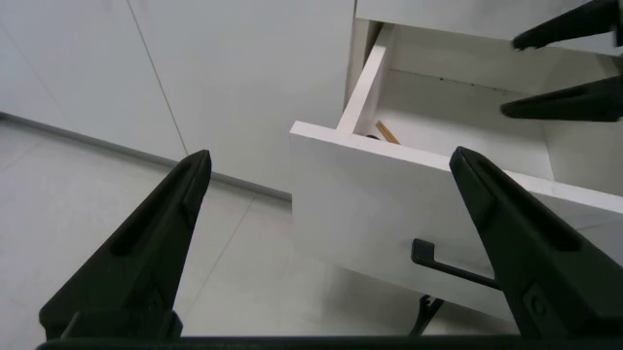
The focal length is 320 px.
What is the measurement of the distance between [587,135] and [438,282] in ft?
0.972

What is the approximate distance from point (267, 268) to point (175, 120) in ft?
1.290

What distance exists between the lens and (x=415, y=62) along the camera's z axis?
0.638 meters

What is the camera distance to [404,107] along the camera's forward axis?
1.921ft

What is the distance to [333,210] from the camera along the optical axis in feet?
1.119

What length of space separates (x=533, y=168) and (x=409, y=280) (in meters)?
0.286

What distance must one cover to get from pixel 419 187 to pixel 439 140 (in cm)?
29.4

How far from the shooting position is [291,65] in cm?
51.8

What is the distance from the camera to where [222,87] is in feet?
1.959

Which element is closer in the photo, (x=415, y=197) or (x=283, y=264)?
(x=415, y=197)

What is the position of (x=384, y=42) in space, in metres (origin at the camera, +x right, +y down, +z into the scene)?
(0.110, -0.199, 0.465)

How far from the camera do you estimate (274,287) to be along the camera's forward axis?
705mm

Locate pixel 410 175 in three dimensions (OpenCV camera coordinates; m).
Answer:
(0.085, -0.002, 0.267)

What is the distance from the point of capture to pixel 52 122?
0.885m

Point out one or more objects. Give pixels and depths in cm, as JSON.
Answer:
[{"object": "black drawer handle", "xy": [453, 267], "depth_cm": 31.7}]

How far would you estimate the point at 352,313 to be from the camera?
2.207ft

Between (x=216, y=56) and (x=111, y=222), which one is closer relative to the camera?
(x=216, y=56)

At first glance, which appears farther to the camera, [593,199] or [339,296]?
[339,296]
